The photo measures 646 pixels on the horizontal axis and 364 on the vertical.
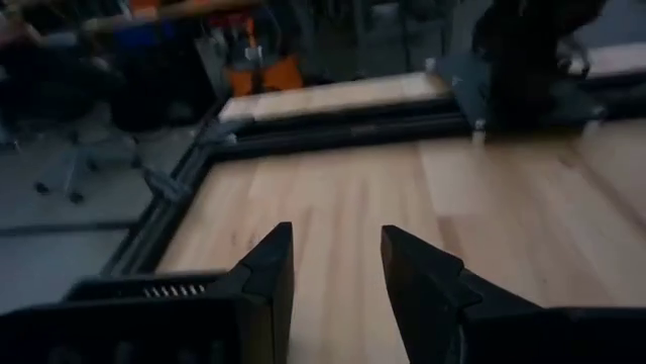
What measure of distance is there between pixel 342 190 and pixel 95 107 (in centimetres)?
208.9

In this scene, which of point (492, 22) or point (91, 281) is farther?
point (492, 22)

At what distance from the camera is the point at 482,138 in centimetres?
33.3

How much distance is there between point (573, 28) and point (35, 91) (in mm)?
2263

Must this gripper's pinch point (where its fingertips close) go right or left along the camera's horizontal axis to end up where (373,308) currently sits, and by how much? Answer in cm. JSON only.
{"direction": "right", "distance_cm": 2.3}

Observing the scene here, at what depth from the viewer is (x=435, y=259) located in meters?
0.08

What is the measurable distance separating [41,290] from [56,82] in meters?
1.09

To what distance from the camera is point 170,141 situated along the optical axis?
224.4 centimetres

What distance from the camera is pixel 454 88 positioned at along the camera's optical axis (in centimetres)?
38.5

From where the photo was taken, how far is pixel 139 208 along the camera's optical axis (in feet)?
5.62

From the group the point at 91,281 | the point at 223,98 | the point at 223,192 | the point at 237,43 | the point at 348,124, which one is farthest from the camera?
the point at 223,98

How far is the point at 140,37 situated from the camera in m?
2.33

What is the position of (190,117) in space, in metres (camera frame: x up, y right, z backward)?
(0.480, -0.963, -2.321)

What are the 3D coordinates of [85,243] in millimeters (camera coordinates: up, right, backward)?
(-285, -1183, -1593)

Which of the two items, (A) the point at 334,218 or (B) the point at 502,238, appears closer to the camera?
(B) the point at 502,238

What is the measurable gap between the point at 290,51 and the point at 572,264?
2.08 meters

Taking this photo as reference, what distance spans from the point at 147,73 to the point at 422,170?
2370mm

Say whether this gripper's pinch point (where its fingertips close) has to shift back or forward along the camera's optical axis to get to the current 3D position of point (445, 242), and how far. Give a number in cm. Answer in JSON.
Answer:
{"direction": "forward", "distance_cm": 14.0}

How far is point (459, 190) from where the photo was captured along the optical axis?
11.37 inches

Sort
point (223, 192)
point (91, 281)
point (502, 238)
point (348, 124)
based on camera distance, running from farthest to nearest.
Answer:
1. point (348, 124)
2. point (223, 192)
3. point (502, 238)
4. point (91, 281)

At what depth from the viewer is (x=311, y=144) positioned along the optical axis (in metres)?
0.38

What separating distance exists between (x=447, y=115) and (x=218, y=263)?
274mm

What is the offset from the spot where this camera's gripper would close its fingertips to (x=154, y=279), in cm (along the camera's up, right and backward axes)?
(-4.2, -12.1, -10.2)

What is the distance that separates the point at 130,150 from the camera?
2.18 m

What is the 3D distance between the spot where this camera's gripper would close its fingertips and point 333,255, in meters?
0.15

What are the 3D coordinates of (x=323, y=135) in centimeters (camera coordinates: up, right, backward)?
(5.5, -0.2, -36.9)

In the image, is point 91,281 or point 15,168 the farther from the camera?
point 15,168
